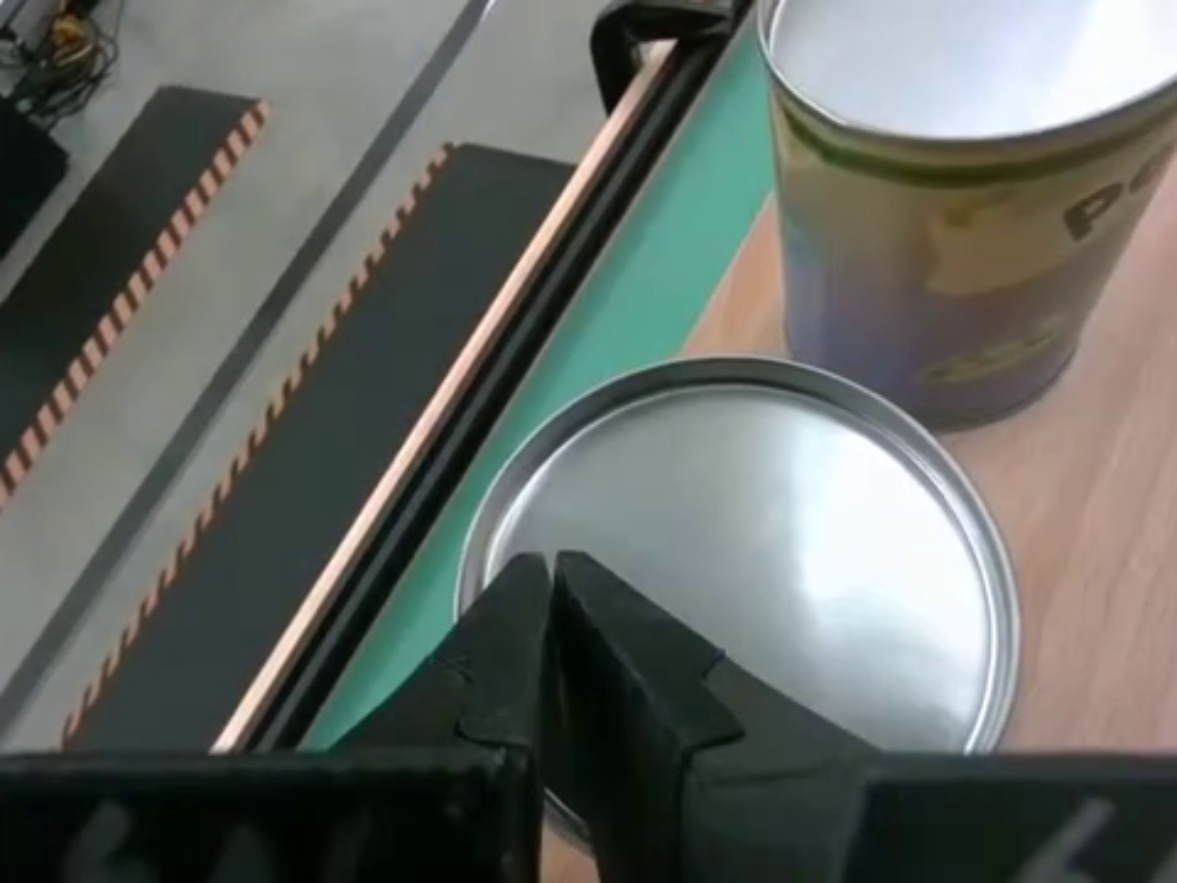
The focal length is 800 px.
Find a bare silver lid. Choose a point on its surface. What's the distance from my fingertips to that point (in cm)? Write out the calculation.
Where the fingertips would meet: pixel (554, 587), depth ≈ 11.0 cm
Bare silver lid: pixel (746, 570), depth ≈ 12.3 cm
Forward = object depth - fingertip depth = 12.3 - 11.0 = 1.3 cm
Right of the fingertips ≈ 3.1 cm
Down from the fingertips ≈ 0.0 cm
Total distance = √(forward² + right² + down²) = √(1.3² + 3.1² + 0.0²) = 3.4 cm
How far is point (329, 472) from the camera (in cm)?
147.0
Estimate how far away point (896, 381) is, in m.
0.173
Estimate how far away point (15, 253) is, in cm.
217.6
